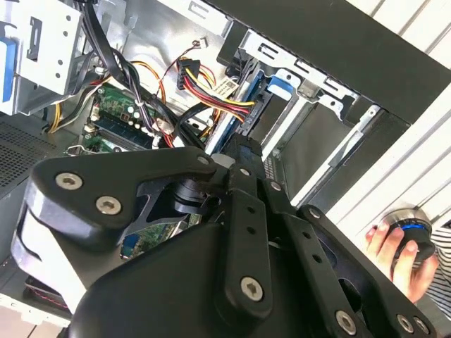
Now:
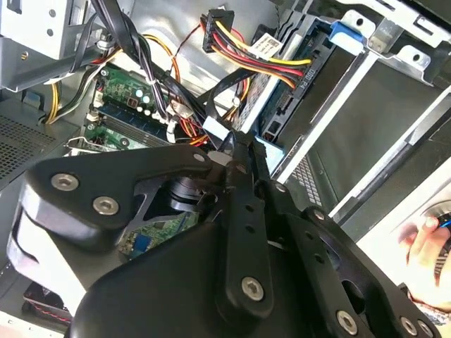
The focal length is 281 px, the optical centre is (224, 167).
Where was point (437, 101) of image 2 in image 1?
[349, 136]
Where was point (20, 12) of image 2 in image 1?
[36, 60]
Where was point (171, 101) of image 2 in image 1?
[156, 119]
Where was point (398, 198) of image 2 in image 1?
[326, 208]
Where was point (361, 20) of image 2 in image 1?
[289, 76]
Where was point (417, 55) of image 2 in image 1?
[333, 102]
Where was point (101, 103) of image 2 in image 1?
[97, 117]
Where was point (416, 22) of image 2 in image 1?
[325, 81]
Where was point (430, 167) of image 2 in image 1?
[347, 185]
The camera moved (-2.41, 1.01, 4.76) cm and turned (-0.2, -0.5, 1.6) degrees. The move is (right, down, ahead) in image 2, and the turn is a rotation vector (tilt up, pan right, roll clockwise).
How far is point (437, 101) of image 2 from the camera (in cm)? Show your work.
Same point in image 1: (349, 136)
Lens distortion: small
Without the rotation = (349, 136) rotated by (0.2, 0.5, -1.6) degrees = (351, 131)
Disparity in x = 351 − 437 = -86 px
Pixels from centre = 351 − 224 = 127 px
Depth = (focal length × move right − pixels from centre × move ahead) / disparity = (281 × (-2.41) − 127 × 4.76) / (-86) = (-677.21 − 604.52) / (-86) = -1281.73 / (-86) = 14.9 cm
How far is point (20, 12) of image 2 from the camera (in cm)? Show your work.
Same point in image 1: (36, 60)
Lens distortion: small
Without the rotation = (36, 60) rotated by (0.2, 0.5, -1.6) degrees = (36, 65)
Disparity in y = 65 − 12 = 53 px
Pixels from centre = 65 − 167 = -102 px
Depth = (focal length × move down − pixels from centre × move ahead) / disparity = (281 × 1.01 − (-102) × 4.76) / 53 = (283.81 − (-485.52)) / 53 = 769.33 / 53 = 14.5 cm
